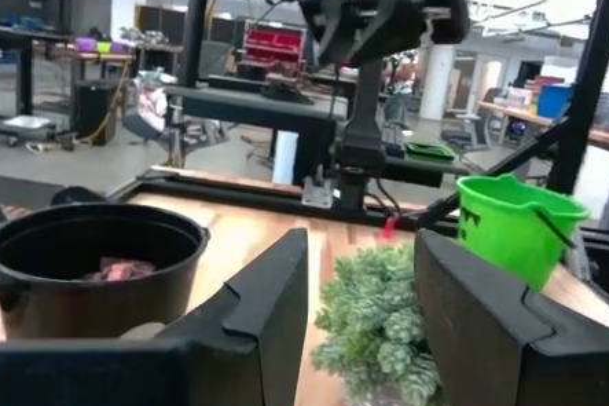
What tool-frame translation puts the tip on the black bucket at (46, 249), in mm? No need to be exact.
left: 234 mm / down: 125 mm / forward: 215 mm
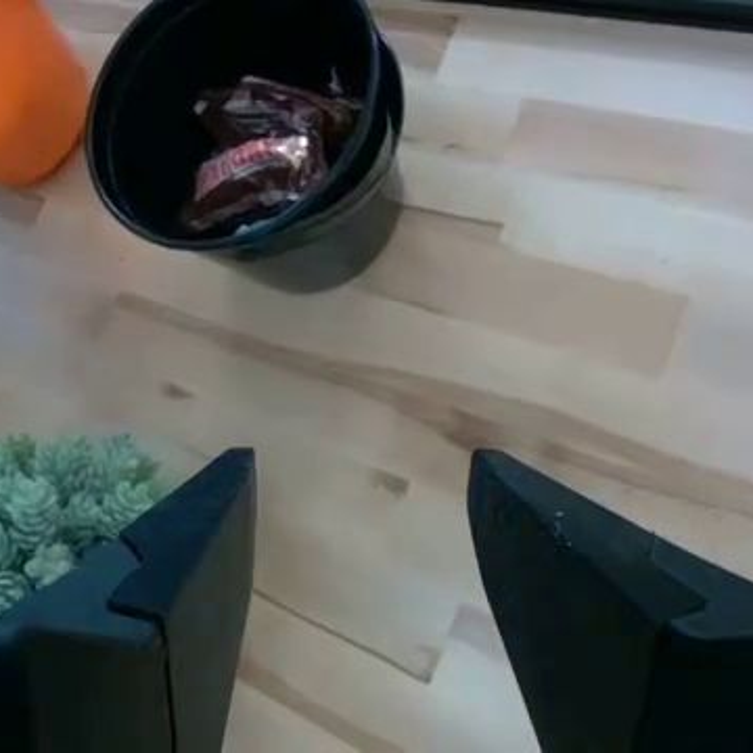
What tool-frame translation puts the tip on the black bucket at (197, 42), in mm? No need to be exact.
left: 72 mm / up: 92 mm / forward: 290 mm
